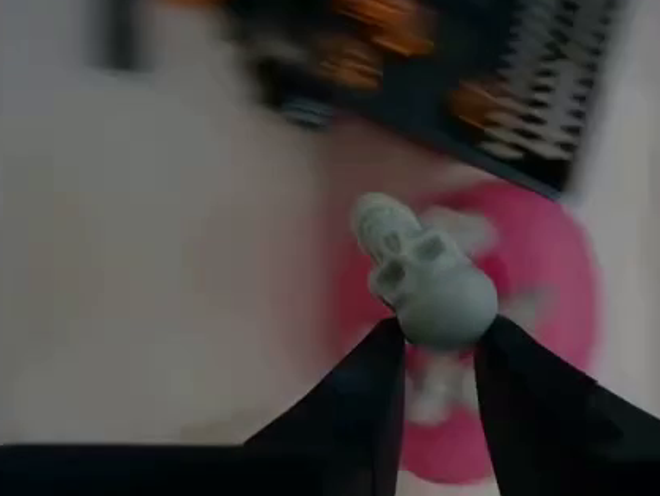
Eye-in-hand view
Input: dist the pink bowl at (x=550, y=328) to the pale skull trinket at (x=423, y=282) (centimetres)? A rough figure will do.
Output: 14 centimetres
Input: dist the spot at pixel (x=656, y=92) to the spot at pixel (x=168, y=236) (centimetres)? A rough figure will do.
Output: 27 centimetres
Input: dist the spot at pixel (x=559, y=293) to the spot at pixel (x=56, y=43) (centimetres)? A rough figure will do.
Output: 21 centimetres
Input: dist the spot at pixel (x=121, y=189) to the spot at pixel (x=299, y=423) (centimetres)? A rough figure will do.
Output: 14 centimetres
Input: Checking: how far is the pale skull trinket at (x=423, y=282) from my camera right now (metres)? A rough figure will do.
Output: 0.10 metres
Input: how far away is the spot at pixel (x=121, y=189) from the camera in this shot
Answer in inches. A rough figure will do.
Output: 7 inches
